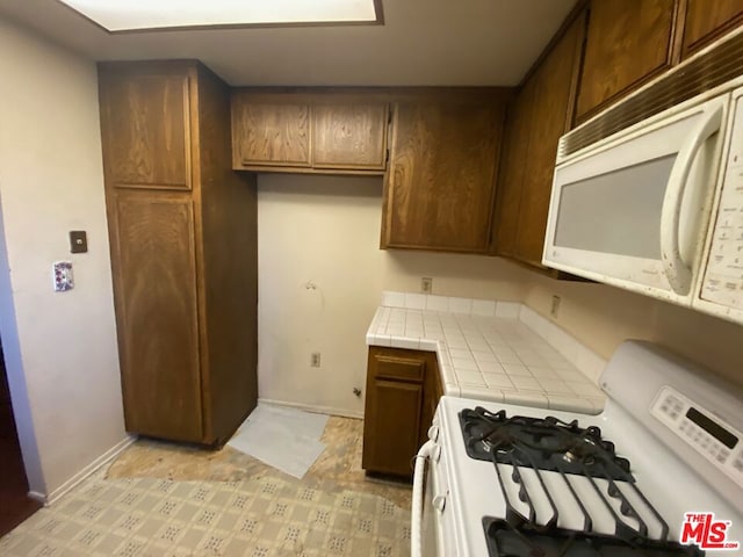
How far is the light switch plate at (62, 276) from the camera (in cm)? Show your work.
Opposite edges: (63, 261), (63, 292)
Actual size ≈ 15.9 cm
Size in pixels = 292 - 261 = 31 px
Focal length ≈ 320 px
Distance from the camera = focal length * actual size / size in pixels = 320 * 15.9 / 31 = 164.1 cm
